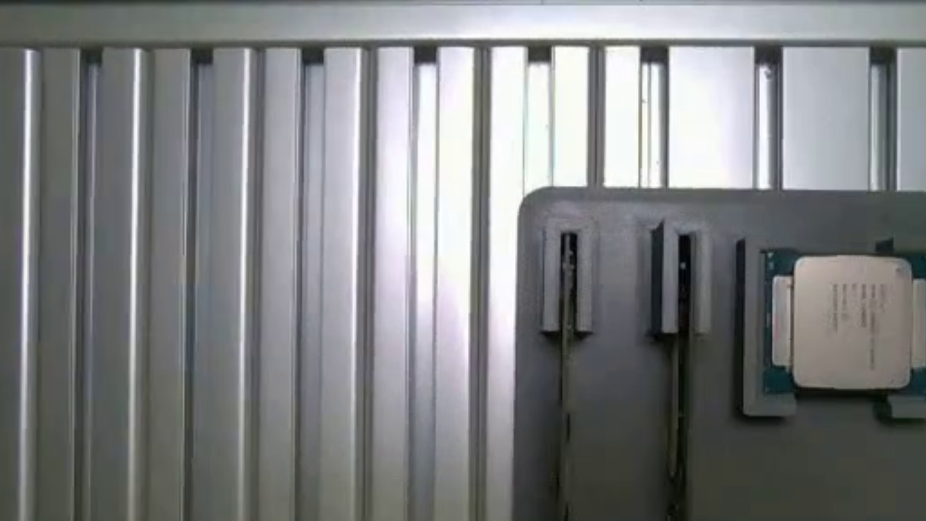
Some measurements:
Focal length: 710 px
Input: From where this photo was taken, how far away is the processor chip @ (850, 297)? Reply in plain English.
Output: That's 22.4 centimetres.
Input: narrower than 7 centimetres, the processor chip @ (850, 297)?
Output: Yes
